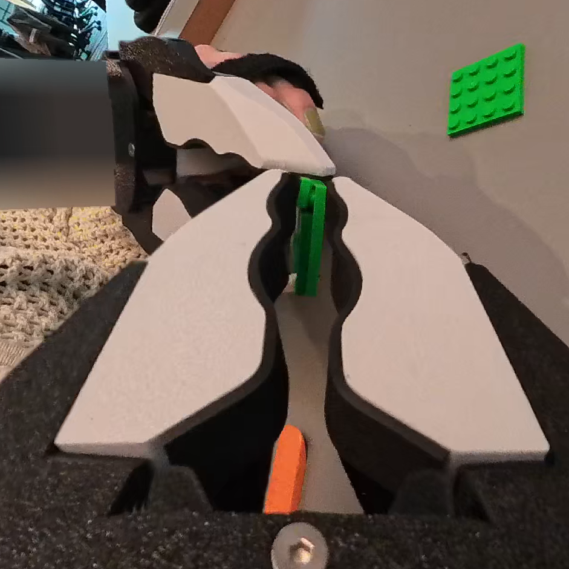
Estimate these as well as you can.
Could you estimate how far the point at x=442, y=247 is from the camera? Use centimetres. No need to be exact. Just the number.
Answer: 10
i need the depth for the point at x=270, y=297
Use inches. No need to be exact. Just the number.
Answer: 4
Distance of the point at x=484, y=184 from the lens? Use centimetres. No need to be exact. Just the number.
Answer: 18
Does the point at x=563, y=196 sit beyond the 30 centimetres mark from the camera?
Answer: Nope.
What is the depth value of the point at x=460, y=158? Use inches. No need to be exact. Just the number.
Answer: 8
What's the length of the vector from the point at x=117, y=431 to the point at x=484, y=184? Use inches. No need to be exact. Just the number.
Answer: 6
